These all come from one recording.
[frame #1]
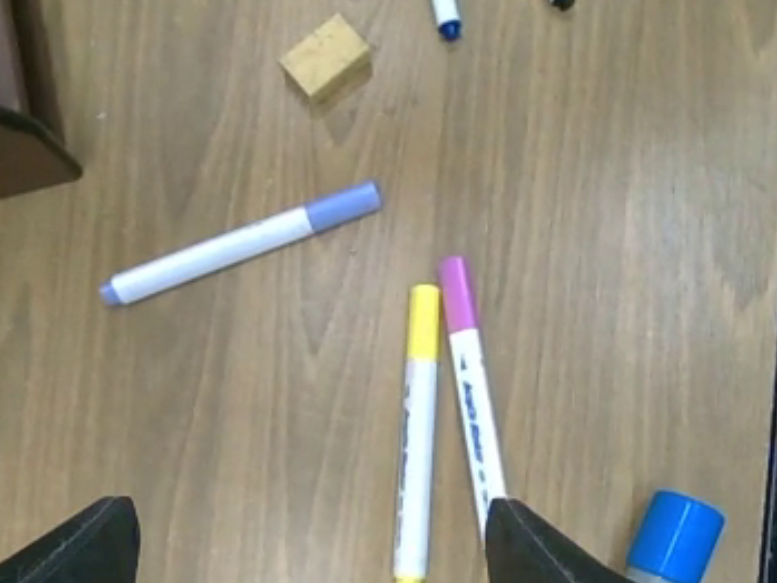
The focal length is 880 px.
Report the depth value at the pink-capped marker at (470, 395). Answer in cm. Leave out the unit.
34.4
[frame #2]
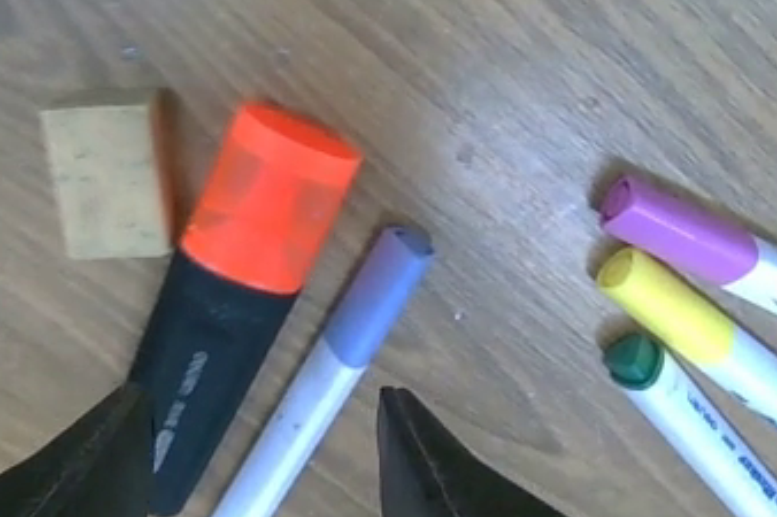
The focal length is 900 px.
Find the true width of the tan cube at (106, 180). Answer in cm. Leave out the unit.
2.2
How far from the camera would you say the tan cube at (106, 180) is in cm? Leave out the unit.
17.9
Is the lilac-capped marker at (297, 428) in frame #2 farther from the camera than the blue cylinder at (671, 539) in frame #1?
No
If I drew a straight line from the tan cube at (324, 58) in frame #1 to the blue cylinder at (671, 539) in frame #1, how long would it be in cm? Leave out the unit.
23.6
